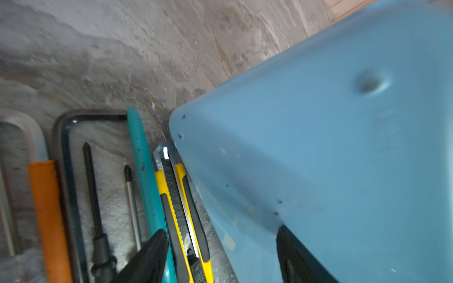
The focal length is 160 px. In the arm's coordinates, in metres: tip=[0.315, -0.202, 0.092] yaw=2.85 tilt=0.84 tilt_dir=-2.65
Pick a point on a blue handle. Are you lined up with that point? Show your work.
Blue handle: pixel (156, 223)
Going straight down, the gripper lands at: (173, 209)
Error right in the image ≈ -0.020 m
Error up in the image ≈ -0.002 m
Image right, in the arm's axes = (cos(yaw), sin(yaw)) = (cos(2.85), sin(2.85)) = (-0.958, 0.287)
Image up, in the arm's axes = (-sin(yaw), cos(yaw)) = (-0.287, -0.958)
Move = error right * image right + error up * image up = -0.020 * (-0.958, 0.287) + (-0.002) * (-0.287, -0.958) = (0.020, -0.004) m
New position = tip + move = (0.315, -0.202) + (0.020, -0.004) = (0.335, -0.206) m
Distance to move = sqrt(0.020^2 + (-0.004)^2) = 0.02040 m
Lined up (within 0.02 m)? 0.02040 >= 0.02, so no
